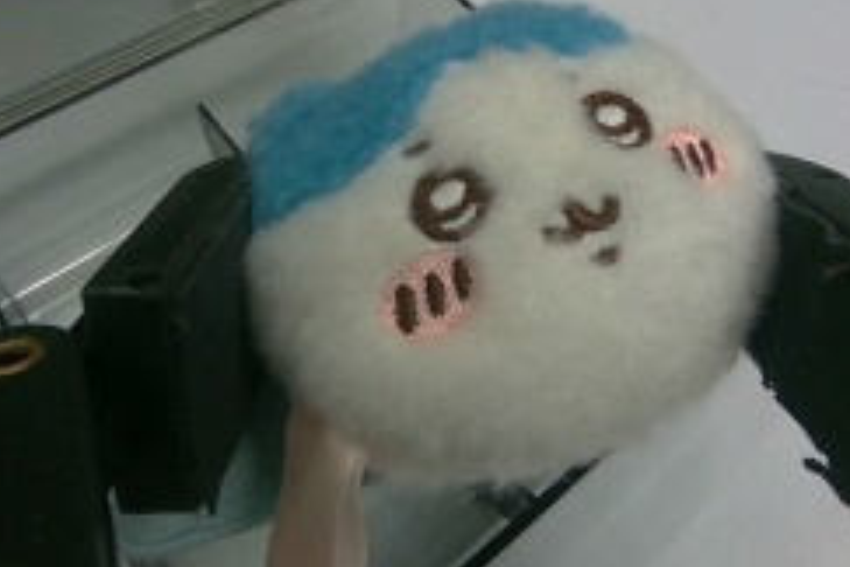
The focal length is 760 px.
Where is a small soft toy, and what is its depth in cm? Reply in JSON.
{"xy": [512, 243], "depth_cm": 6.6}
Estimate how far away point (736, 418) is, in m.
0.17
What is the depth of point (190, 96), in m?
0.18
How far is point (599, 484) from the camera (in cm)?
16.1
